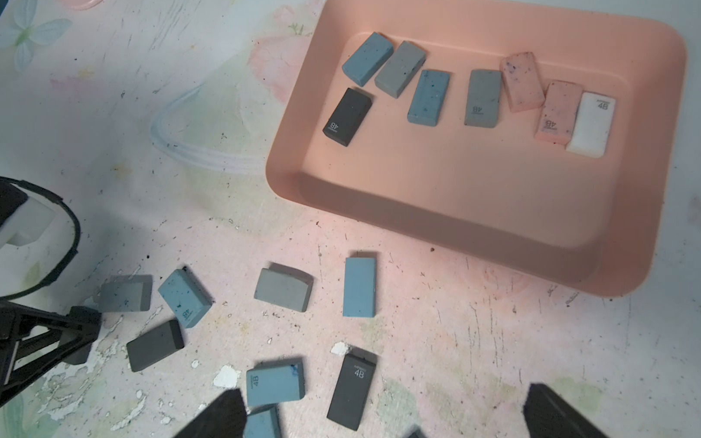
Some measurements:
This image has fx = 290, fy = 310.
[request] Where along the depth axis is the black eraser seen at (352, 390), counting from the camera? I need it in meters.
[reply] approximately 0.217 m
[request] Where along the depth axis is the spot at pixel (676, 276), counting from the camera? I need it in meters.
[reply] approximately 0.189 m
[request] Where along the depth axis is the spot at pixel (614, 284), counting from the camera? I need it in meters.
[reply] approximately 0.180 m
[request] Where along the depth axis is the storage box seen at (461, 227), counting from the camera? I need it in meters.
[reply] approximately 0.232 m
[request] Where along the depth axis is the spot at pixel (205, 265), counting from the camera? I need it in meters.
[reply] approximately 0.282 m
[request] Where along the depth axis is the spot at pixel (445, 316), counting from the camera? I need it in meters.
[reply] approximately 0.221 m
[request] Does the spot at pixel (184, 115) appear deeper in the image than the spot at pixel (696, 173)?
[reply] yes
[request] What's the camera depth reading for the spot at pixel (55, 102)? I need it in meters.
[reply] approximately 0.377 m
